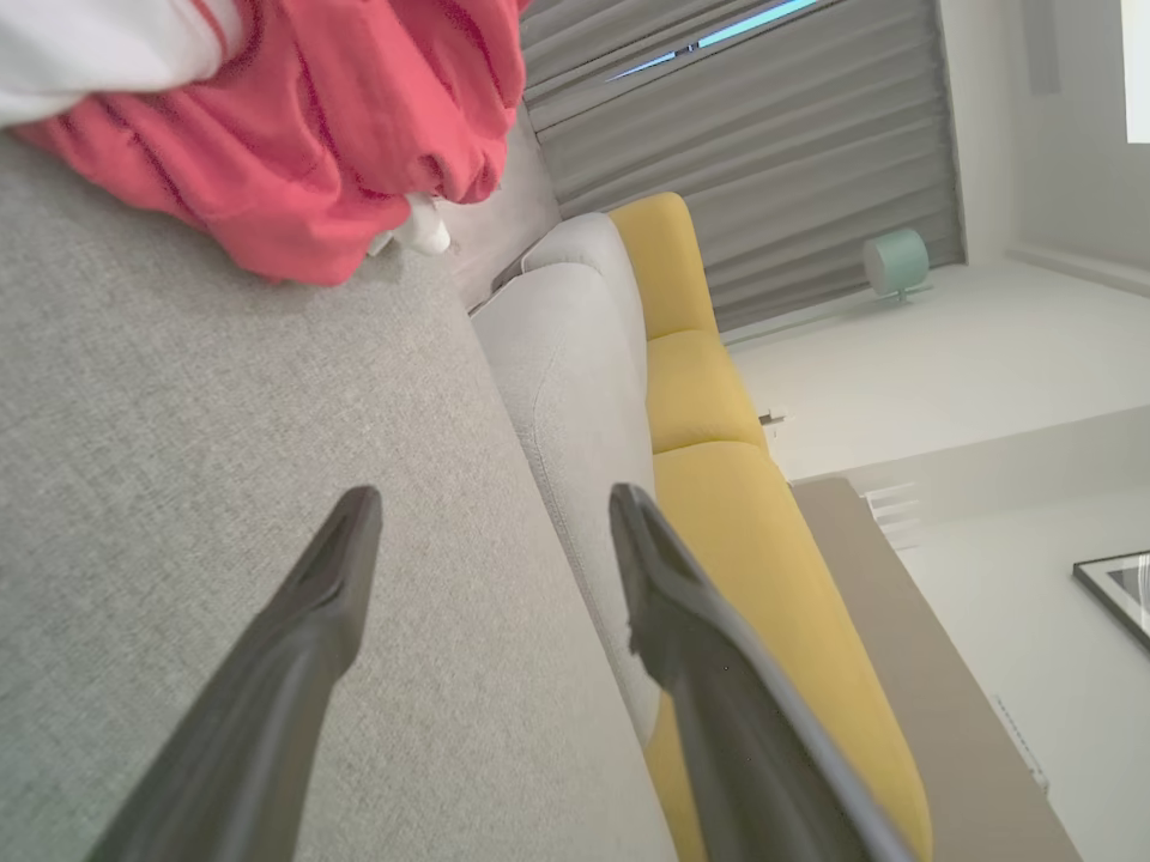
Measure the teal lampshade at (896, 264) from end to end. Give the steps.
True span ≈ 28.5 cm
Edge pixels: (888, 233), (904, 290)
Apparent span = √((904 - 888)² + (290 - 233)²) = 59 px
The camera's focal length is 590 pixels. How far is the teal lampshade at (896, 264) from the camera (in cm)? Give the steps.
Depth = focal length × true span / apparent span = 590 × 28.5 / 59 = 285.0 cm
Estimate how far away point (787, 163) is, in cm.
314.0
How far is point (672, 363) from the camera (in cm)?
236.0
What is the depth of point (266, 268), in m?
0.173
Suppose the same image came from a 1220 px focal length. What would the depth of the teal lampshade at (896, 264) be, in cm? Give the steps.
Depth = focal length × true span / apparent span = 1220 × 28.5 / 59 = 589.3 cm
